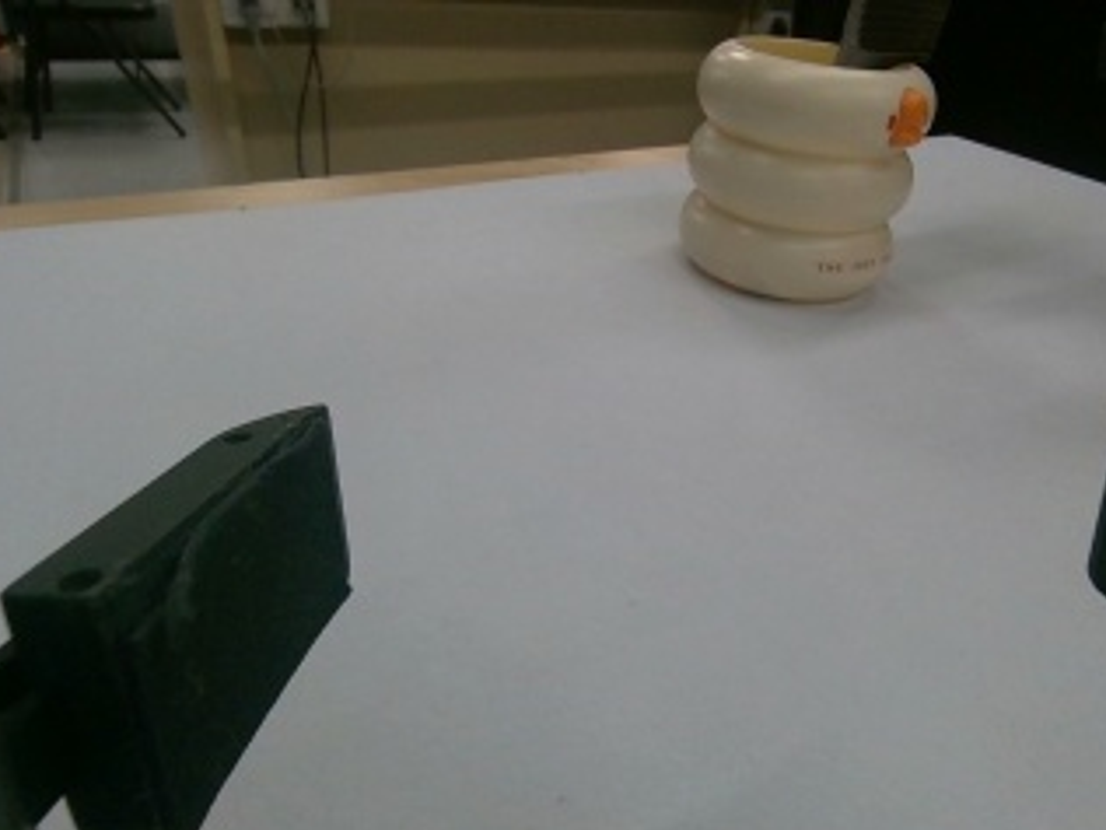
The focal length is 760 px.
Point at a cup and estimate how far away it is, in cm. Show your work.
Position in the image: (803, 162)
Edge pixels: (692, 143), (909, 197)
Size in the image = √((909 − 692)² + (197 − 143)²) = 224 px
Actual size ≈ 9.8 cm
Distance from the camera = focal length × actual size ÷ size in the image = 760 × 9.8 ÷ 224 = 33.3 cm
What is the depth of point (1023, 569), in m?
0.21
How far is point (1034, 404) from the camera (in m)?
0.29
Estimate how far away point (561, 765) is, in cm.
15.2
